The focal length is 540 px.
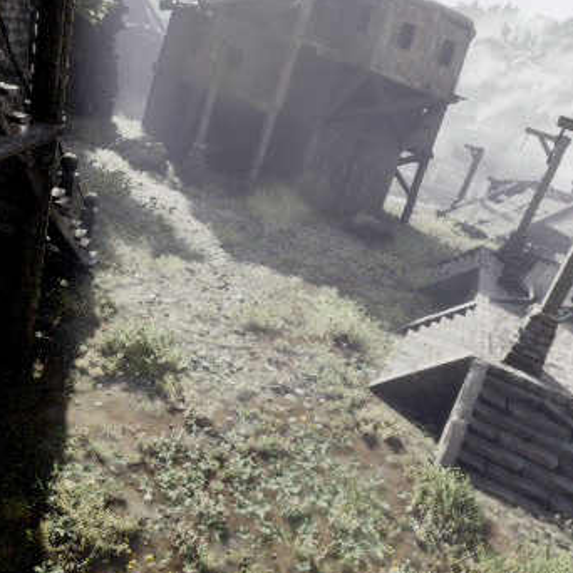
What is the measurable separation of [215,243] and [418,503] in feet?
33.8

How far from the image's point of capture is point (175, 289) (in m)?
12.8

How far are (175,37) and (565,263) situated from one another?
21.7 meters

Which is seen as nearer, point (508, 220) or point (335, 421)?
point (335, 421)

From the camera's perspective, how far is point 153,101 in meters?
26.6

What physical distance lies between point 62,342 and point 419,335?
8394mm

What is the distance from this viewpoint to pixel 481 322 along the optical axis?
488 inches

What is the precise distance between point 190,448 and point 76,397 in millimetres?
1969

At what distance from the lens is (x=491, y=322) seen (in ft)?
42.6

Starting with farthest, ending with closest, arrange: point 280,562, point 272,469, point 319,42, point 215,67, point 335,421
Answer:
point 319,42 > point 215,67 > point 335,421 > point 272,469 > point 280,562

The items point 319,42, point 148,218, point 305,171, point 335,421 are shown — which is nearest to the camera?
point 335,421

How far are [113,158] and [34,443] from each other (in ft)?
49.0

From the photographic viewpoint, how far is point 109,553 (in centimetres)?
619

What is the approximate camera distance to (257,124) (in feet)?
89.5

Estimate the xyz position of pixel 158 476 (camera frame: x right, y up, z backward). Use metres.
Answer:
(-1.72, -2.55, -7.28)

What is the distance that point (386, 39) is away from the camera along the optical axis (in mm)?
20736

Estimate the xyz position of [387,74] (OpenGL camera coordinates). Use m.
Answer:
(4.07, 8.54, -21.32)

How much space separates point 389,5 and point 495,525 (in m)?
18.6

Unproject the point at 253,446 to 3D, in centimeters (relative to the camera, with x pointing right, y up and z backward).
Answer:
(-51, -252, -855)

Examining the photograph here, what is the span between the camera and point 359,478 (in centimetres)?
863

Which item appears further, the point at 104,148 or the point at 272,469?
the point at 104,148

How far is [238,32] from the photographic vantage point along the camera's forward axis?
22612mm
